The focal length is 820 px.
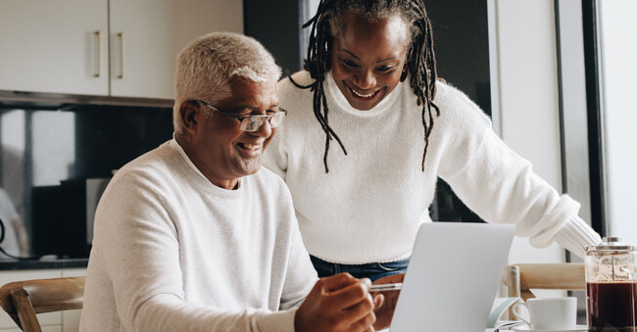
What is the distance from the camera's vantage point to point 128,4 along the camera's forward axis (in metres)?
3.39

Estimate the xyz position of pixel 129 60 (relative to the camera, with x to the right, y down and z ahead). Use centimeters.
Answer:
(-77, -43, 338)

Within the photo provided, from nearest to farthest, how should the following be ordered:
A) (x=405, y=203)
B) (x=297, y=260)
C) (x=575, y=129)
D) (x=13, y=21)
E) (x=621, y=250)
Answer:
(x=621, y=250) < (x=297, y=260) < (x=405, y=203) < (x=575, y=129) < (x=13, y=21)

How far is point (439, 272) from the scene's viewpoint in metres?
1.02

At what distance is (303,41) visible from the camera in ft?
10.5

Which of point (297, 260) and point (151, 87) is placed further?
point (151, 87)

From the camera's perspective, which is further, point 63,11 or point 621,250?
point 63,11

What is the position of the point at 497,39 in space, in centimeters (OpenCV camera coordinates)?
(55, -39, 251)

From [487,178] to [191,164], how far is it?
73cm

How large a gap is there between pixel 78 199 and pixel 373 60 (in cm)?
237

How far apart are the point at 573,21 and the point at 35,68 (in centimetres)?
200

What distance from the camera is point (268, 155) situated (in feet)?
5.46

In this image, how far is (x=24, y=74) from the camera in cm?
319

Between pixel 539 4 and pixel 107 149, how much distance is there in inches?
77.9

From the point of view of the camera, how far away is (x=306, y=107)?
5.51 feet

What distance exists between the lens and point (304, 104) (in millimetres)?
1682

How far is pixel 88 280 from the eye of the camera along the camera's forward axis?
47.9 inches

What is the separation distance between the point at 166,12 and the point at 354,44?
2169 mm

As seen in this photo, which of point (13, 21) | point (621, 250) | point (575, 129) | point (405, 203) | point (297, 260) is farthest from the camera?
point (13, 21)

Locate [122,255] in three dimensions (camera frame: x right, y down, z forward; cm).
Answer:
(-25, 12, 107)

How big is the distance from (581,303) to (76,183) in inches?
84.8

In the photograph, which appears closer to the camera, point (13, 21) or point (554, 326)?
point (554, 326)

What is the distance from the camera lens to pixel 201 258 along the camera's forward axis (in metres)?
1.23
